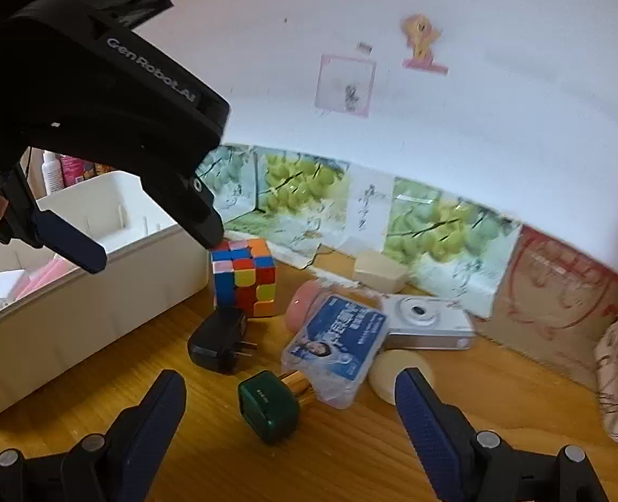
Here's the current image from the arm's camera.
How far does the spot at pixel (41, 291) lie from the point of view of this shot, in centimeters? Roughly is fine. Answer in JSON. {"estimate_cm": 18}
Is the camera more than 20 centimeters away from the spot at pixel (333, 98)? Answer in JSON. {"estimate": true}
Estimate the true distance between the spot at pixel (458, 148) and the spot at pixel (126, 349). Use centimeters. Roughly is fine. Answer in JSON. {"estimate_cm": 39}
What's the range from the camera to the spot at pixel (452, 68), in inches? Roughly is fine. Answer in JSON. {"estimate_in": 11}
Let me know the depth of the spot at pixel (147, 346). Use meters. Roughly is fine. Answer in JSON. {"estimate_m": 0.26}
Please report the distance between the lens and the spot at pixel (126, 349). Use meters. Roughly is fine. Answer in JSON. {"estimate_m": 0.25}
